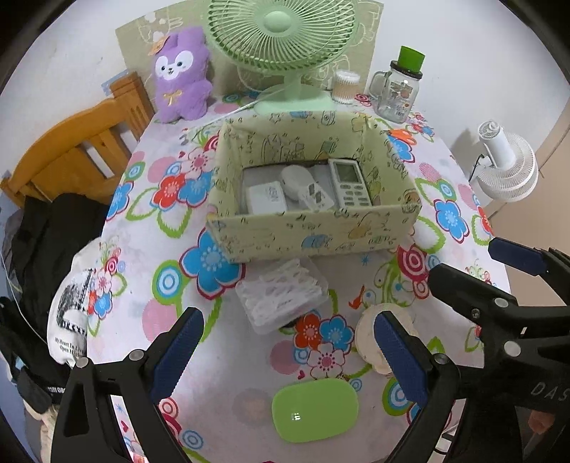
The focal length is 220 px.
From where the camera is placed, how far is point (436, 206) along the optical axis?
300 millimetres

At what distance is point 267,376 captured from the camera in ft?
0.67

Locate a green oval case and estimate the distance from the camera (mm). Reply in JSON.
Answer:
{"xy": [315, 409], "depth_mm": 184}

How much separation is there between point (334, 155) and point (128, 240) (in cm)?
33.3

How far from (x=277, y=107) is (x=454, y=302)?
1.426ft

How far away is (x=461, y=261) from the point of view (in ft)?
0.85

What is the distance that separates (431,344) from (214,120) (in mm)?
537

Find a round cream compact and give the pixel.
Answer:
(370, 338)

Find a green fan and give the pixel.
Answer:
[281,46]

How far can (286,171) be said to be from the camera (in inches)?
10.88

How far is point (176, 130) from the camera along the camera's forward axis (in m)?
0.38

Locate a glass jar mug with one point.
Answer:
[398,88]

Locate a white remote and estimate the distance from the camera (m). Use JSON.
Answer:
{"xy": [348, 183], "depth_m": 0.274}

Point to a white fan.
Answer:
[506, 167]

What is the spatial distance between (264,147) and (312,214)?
153mm

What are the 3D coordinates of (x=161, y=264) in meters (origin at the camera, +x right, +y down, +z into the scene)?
(-0.165, 0.020, 0.254)

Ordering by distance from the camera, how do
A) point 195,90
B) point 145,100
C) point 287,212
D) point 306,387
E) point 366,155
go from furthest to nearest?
point 145,100
point 195,90
point 366,155
point 306,387
point 287,212

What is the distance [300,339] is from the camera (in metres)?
0.22

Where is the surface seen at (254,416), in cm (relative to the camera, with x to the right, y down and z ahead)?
(-3.6, 18.3, 18.4)

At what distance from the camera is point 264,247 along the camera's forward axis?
0.707 ft

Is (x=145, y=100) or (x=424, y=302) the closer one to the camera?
(x=424, y=302)

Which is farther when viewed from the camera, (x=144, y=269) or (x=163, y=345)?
(x=144, y=269)

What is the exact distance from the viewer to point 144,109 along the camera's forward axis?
0.37m
